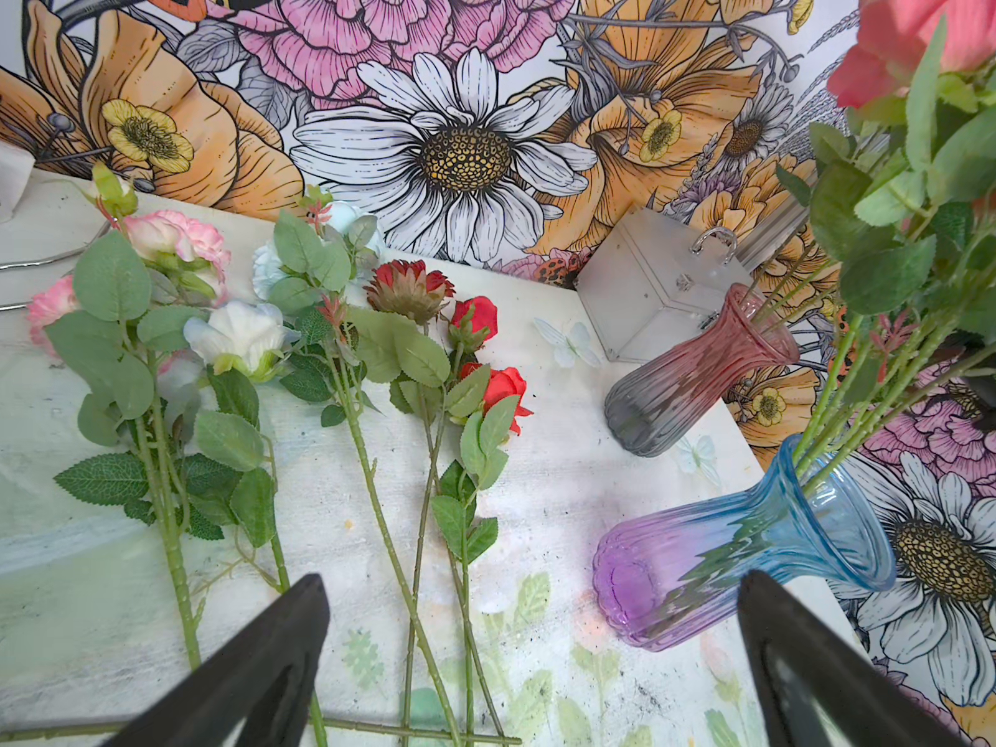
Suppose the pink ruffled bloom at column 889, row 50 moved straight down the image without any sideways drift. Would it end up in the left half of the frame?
No.

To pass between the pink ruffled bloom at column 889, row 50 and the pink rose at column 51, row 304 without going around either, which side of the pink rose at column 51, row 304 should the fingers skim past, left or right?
Right.

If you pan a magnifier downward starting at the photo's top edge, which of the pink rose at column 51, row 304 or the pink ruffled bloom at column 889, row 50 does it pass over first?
The pink ruffled bloom.

